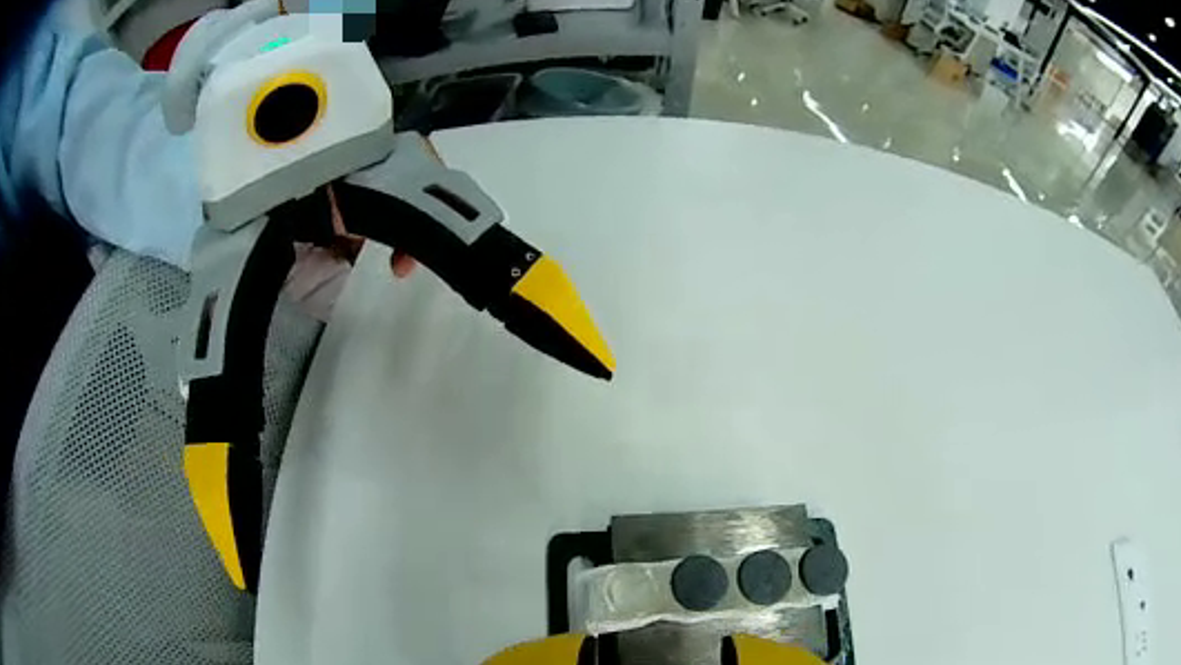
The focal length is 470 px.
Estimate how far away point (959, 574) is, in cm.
21.1
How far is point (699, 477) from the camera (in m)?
0.229
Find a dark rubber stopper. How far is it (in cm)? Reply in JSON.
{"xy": [821, 566], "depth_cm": 15.0}
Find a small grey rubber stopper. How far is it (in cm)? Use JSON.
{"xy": [699, 581], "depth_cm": 14.4}
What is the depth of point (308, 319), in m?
0.250
